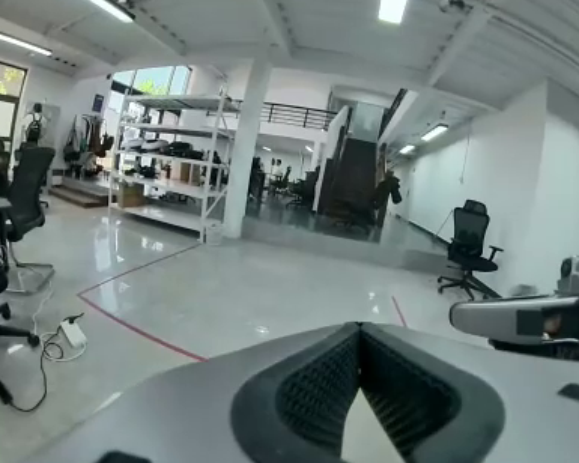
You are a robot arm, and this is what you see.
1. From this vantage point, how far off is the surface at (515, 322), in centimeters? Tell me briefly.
The camera is separated from the surface at (515, 322) by 10.8 cm.
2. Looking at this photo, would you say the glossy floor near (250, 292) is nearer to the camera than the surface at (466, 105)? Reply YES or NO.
YES
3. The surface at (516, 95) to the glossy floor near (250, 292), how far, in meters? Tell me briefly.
The distance of the surface at (516, 95) from the glossy floor near (250, 292) is about 4.005 m.
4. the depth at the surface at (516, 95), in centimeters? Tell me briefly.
Seen from the camera, the surface at (516, 95) lies at a depth of 170.8 cm.
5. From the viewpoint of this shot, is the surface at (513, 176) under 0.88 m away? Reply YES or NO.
NO
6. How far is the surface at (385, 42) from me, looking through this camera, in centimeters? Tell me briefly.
The surface at (385, 42) lies at roughly 201.9 cm from the camera.
